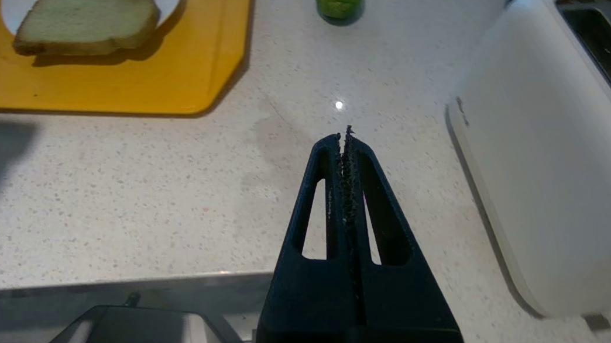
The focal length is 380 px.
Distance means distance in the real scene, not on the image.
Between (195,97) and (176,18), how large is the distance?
0.130m

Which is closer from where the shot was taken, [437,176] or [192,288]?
[192,288]

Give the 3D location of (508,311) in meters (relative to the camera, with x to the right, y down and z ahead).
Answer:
(0.179, 0.123, 0.331)

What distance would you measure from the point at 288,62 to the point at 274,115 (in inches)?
3.14

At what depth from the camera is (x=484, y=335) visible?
1.051ft

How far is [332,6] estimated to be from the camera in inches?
17.89

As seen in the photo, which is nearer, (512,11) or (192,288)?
(512,11)

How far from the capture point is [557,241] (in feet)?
0.874

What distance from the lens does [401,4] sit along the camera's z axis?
0.508 m

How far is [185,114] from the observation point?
406 mm

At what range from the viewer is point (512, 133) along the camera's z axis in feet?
0.994

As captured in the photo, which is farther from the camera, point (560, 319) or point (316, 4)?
point (316, 4)

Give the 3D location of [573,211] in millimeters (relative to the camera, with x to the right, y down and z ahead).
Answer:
(179, 27, 251)

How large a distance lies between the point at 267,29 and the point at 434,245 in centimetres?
32.4

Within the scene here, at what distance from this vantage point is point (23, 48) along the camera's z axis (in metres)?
0.393

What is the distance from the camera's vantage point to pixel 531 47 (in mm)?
279

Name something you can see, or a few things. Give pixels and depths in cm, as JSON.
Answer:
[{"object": "white toaster", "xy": [565, 148], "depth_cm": 25.3}]

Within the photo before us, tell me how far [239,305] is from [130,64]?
0.300m
